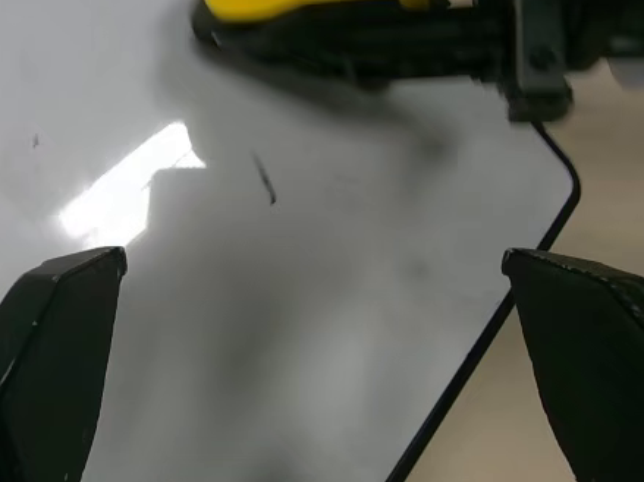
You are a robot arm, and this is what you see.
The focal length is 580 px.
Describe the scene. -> A wrist or gripper camera looks down at a shiny pale grey surface with a bright reflection and a small dark mark. Part of a blurry yellow and black object is at the top, and the surface has a black edge with a beige area beyond it. Two dark gripper fingers come in from the left and right sides.
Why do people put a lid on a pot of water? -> so it boils faster
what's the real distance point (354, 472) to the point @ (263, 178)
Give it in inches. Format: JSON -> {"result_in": 3.4}
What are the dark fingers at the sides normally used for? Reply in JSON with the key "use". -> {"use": "gripping and holding objects"}
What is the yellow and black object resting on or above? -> a pale grey surface
